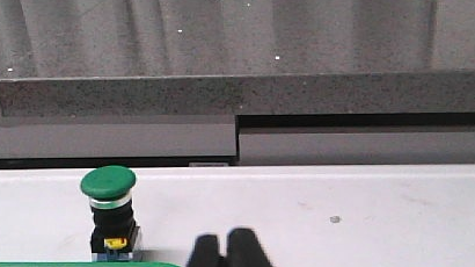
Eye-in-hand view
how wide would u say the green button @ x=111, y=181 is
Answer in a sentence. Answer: The width across the green button @ x=111, y=181 works out to 1.5 inches.
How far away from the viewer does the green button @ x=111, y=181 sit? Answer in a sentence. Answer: From the lens, the green button @ x=111, y=181 is about 15.6 inches away.
